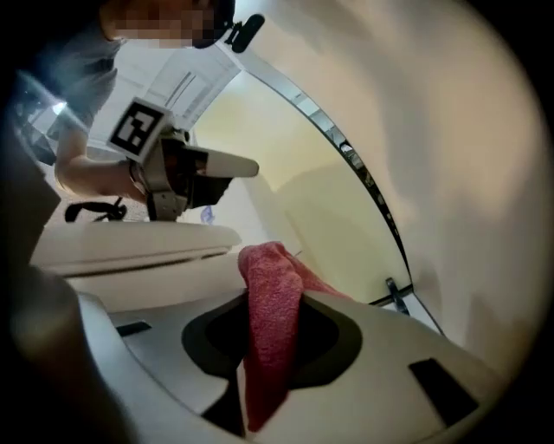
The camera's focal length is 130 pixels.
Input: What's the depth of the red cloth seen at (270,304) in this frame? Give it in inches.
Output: 3.0 inches or so.
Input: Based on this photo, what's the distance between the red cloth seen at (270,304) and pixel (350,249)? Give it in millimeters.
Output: approx 372 millimeters
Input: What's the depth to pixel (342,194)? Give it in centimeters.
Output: Estimated at 37.2 centimeters.
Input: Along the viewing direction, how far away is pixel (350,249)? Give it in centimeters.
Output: About 37.2 centimeters from the camera.
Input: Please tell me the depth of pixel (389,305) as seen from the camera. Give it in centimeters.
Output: About 30.0 centimeters.
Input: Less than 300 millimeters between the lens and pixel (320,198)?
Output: no
